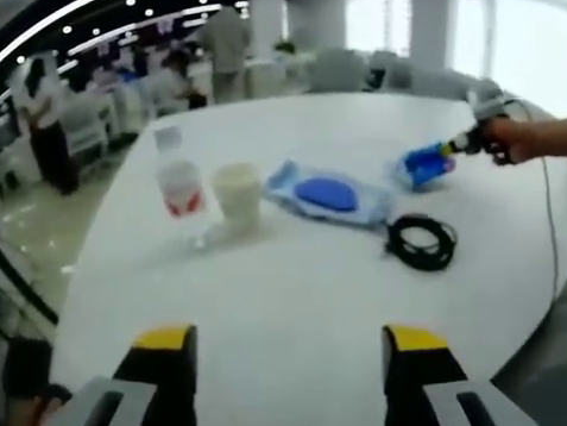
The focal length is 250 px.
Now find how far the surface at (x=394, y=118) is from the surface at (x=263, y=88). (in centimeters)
250.0 cm
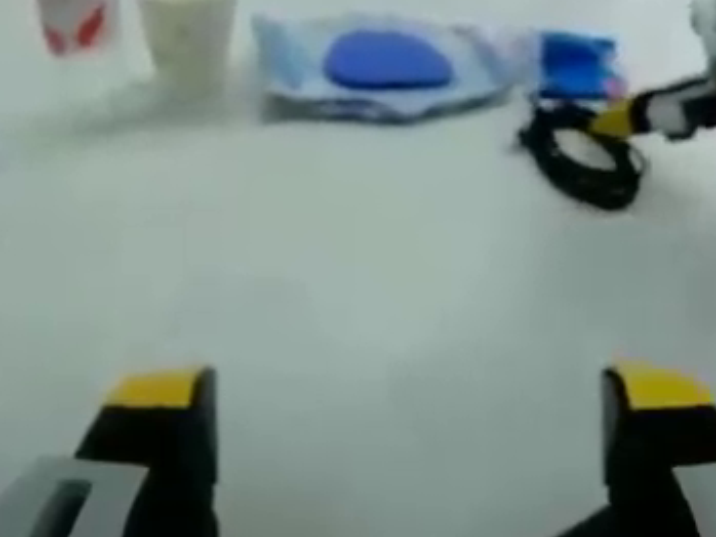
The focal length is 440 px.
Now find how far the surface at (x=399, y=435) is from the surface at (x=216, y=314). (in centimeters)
10.3 cm
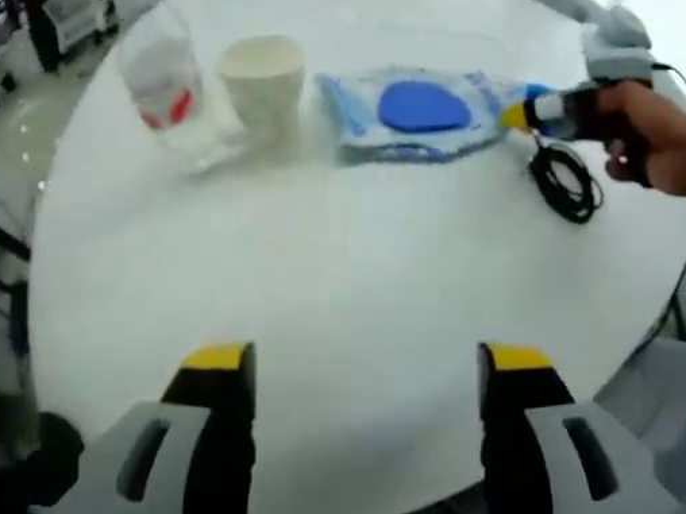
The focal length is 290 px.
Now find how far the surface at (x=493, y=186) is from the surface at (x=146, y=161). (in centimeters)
34.3 cm
